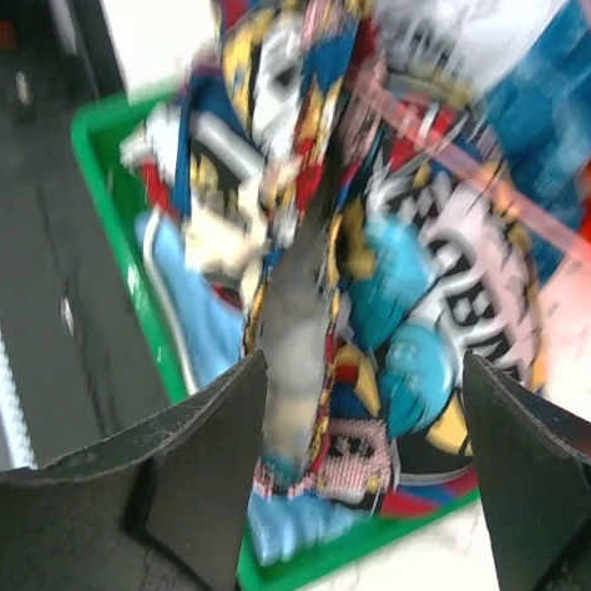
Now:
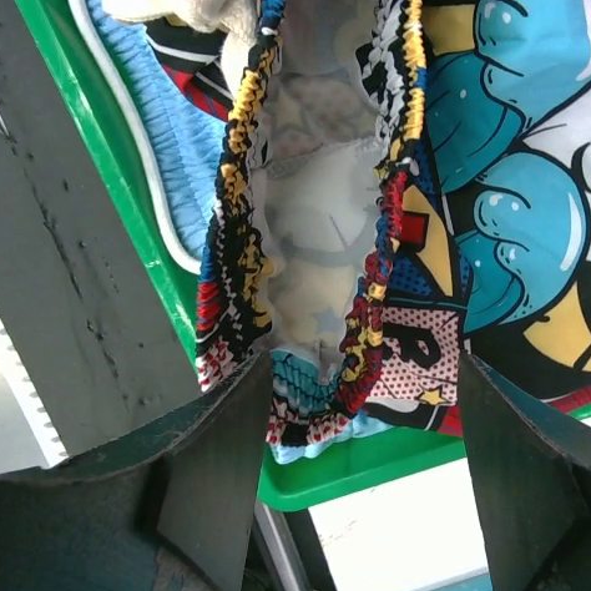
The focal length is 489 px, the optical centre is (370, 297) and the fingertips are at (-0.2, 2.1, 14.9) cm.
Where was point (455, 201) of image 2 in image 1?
[377, 352]
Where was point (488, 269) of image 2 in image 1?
[400, 394]
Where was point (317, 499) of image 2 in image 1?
[291, 584]
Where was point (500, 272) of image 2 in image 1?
[407, 395]
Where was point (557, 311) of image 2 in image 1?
[444, 418]
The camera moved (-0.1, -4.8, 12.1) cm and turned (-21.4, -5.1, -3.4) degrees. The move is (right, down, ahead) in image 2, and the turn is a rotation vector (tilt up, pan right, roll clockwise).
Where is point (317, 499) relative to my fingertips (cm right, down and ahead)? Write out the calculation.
In image 1: (291, 584)
Lens distortion: small
Without the rotation = (291, 584) rotated by (21.4, 5.1, 3.4) degrees = (333, 370)
Shift in y = 370 − 499 = -129 px
Pixels from centre = 370 − 297 = 73 px
Depth = (focal length × move down − pixels from centre × move ahead) ÷ shift = (489 × (-4.8) − 73 × 12.1) ÷ (-129) = (-2347.2 − 883.3) ÷ (-129) = -3230.5 ÷ (-129) = 25.0 cm
Right of the camera = (x − centre x) × depth ÷ focal length = (317 − 370) × 25.0 ÷ 489 = -2.7 cm
Down from the camera = (y − centre y) × depth ÷ focal length = (499 − 297) × 25.0 ÷ 489 = 10.3 cm
From the fingertips = (right, down, depth) − fingertips = (-2.7, 10.3, 25.0) − (-0.2, 2.1, 14.9) = (-2.5, 8.2, 10.1) cm
Between the fingers? no
